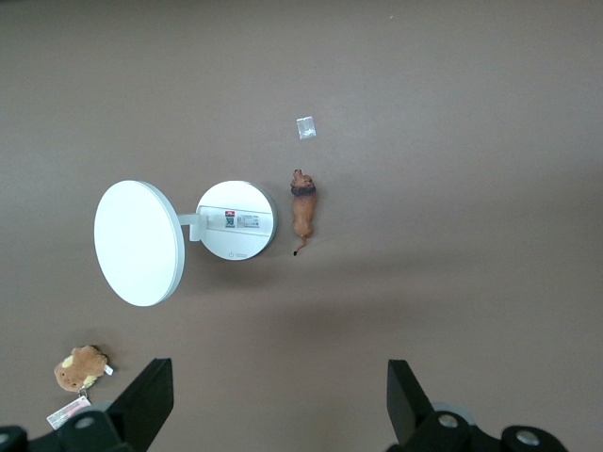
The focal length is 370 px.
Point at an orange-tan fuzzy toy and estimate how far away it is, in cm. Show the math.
Position in the image: (81, 367)
Edge pixels: (62, 388), (99, 350)
Size in the image = sqrt((99 - 62)^2 + (388 - 350)^2) = 53 px
True size ≈ 8.3 cm
Depth = focal length * true size / size in the image = 370 * 8.3 / 53 = 57.9 cm
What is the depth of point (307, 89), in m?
0.535
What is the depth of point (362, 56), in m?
0.521
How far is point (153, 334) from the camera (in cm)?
60.6
